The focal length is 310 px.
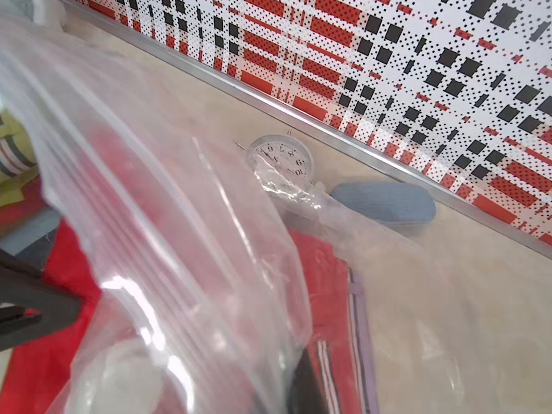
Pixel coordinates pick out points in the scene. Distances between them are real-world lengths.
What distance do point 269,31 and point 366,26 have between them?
159 mm

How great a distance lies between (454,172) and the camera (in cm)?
53.5

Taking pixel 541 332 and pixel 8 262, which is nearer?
pixel 8 262

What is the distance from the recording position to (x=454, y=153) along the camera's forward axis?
513 mm

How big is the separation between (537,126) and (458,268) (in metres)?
0.215

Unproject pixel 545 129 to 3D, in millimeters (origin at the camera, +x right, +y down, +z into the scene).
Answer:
(368, -100, 419)

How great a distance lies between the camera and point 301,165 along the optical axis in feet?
1.536

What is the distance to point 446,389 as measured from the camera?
37.9 centimetres

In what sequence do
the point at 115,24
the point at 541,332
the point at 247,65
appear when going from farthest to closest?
the point at 115,24 → the point at 247,65 → the point at 541,332

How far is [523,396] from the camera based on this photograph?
15.47 inches

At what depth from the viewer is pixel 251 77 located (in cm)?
58.9

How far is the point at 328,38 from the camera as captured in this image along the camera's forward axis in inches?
18.50

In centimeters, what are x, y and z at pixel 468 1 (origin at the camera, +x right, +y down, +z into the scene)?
(22.9, -22.8, 36.0)

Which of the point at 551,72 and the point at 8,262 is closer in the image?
the point at 8,262

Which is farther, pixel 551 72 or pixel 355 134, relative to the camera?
pixel 355 134

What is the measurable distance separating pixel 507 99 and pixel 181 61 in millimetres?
562

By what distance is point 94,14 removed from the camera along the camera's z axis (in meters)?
0.636

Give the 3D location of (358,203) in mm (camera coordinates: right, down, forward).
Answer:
(132, -7, 502)

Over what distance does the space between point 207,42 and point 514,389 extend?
2.226 feet

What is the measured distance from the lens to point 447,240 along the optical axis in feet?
1.640

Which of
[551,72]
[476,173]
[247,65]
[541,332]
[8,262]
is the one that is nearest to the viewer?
[8,262]

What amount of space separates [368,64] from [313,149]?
0.509ft

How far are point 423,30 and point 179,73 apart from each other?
43.1 centimetres
